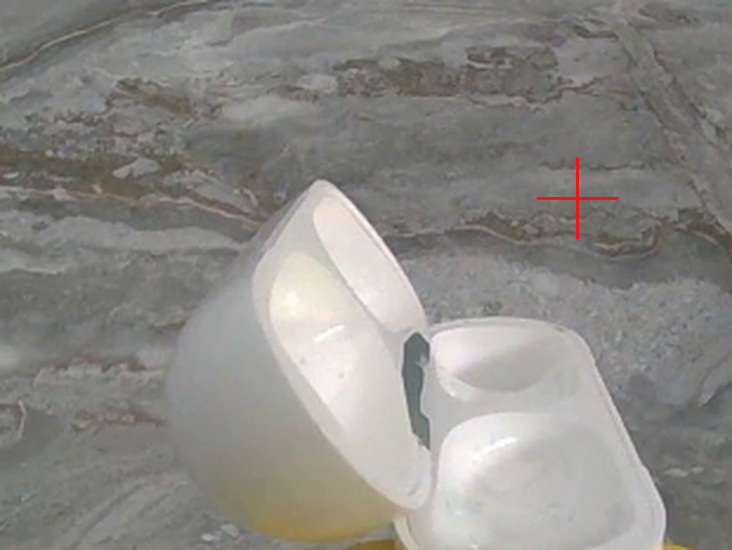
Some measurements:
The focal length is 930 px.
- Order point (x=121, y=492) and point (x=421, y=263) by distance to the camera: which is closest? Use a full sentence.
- Point (x=121, y=492) and point (x=421, y=263) differ in depth, and the closer of them is point (x=121, y=492).
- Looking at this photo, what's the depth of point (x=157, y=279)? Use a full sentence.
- The camera sees point (x=157, y=279) at a depth of 0.326m.
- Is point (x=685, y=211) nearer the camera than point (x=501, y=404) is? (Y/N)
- N
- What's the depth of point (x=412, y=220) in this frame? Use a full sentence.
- In this image, the depth of point (x=412, y=220) is roughly 0.366m.
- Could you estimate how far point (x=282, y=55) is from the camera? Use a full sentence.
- The distance from the camera to point (x=282, y=55) is 0.418m.
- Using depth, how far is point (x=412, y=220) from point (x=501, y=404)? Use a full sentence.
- The 3D distance between point (x=412, y=220) and point (x=501, y=404) comes to 0.285m.
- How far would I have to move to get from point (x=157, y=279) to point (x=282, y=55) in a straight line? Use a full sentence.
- The real-world distance between point (x=157, y=279) and point (x=282, y=55) is approximately 0.139m.
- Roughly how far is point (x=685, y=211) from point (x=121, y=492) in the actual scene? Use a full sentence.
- Between point (x=685, y=211) and point (x=121, y=492), the distance is 0.263m.
